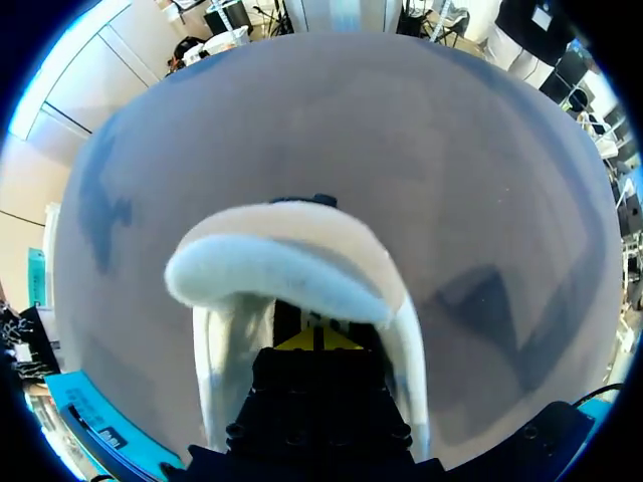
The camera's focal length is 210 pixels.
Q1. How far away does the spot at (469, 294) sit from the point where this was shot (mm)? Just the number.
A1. 131

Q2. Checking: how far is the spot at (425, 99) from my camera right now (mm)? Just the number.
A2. 161

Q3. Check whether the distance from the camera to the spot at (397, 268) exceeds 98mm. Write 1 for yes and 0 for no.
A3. 1

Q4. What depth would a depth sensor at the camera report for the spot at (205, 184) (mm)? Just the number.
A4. 171

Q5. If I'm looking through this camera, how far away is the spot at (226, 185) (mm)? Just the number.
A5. 167

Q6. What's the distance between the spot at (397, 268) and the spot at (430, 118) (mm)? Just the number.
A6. 148

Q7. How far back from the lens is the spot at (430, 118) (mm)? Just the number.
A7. 157

